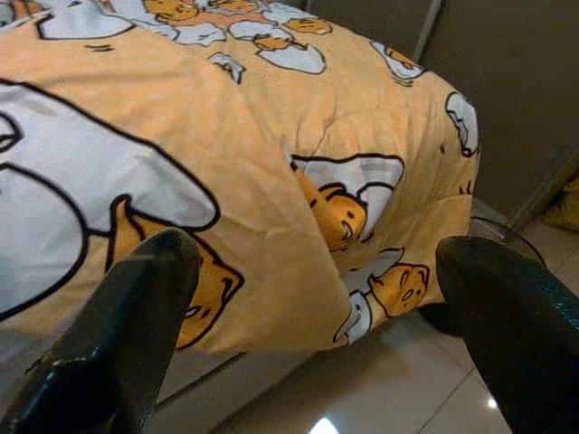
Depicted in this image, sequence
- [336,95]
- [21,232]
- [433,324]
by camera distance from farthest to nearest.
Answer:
[433,324] > [336,95] > [21,232]

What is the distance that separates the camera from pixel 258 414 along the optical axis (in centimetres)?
78.8

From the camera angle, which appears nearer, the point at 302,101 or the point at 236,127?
the point at 236,127

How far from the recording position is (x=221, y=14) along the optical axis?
2.321 feet

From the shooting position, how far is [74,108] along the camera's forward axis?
1.000 ft

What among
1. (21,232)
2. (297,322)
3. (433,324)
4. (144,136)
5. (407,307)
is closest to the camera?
(21,232)

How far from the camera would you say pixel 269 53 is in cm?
56.7

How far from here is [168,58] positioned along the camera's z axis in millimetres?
357

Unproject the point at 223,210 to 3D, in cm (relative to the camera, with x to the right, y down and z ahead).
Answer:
(-5.9, -0.4, 33.3)

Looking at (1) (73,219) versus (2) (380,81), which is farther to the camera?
(2) (380,81)

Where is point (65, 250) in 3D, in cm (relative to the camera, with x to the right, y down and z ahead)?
(-16.7, 2.7, 27.8)

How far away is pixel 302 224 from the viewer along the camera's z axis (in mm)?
371

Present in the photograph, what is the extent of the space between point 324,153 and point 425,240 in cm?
34.8

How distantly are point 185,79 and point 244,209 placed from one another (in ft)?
0.443

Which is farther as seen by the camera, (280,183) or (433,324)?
(433,324)

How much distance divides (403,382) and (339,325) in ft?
1.574

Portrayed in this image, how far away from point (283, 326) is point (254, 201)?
162 mm

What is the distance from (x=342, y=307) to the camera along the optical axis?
48.6 cm

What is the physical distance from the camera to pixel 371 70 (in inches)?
24.19

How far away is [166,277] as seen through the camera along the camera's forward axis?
0.080m

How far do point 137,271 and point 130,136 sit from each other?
0.879ft

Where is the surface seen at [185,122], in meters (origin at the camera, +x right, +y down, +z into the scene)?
(-0.091, -0.081, 0.327)
